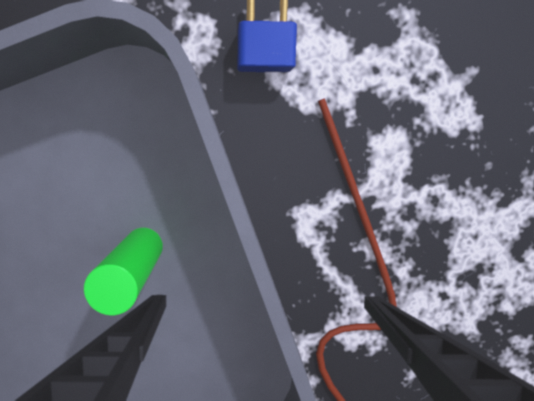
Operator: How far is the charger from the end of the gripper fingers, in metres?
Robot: About 0.15 m
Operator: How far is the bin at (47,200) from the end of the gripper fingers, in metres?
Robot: About 0.18 m
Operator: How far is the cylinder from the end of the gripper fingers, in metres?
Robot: About 0.08 m
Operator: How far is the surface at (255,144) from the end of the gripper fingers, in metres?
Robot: About 0.14 m
